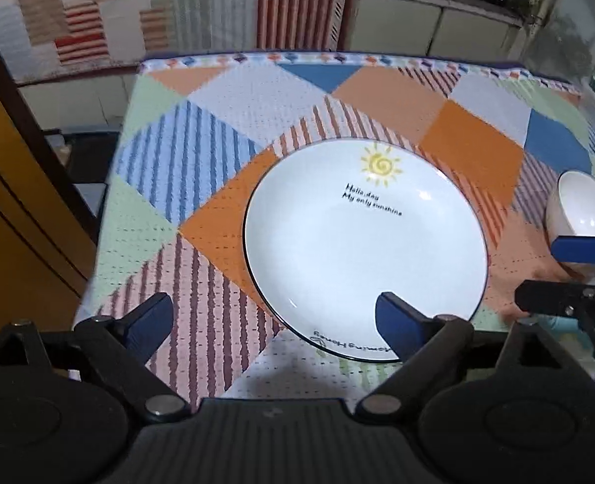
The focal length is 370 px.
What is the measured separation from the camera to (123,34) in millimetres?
985

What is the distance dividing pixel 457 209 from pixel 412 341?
9.49 inches

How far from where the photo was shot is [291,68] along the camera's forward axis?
0.441 meters

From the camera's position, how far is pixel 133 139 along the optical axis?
35.4 centimetres

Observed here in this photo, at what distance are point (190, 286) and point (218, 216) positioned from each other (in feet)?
0.229

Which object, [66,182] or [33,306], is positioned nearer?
[33,306]

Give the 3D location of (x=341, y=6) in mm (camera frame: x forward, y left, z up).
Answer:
(1040, -161, 772)

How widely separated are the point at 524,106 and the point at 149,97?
0.541m

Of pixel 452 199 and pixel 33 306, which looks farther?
pixel 33 306

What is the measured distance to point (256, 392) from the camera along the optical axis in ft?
0.810

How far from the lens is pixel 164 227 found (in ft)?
1.006

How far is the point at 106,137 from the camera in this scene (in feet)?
4.454

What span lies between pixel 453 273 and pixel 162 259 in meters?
0.244

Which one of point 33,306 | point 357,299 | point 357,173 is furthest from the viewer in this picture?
point 33,306

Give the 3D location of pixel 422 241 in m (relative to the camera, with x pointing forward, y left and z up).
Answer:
(0.319, -0.113, 0.000)

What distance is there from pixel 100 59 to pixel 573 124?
1362mm

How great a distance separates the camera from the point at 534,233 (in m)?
0.346

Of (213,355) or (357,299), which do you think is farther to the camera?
(357,299)

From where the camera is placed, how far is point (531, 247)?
13.18 inches

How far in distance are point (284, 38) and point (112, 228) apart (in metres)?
1.077

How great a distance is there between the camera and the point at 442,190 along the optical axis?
0.323 meters

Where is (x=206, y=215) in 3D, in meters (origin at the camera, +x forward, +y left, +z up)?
(0.317, 0.080, 0.023)

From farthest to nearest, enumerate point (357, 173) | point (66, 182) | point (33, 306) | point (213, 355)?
point (66, 182) → point (33, 306) → point (357, 173) → point (213, 355)
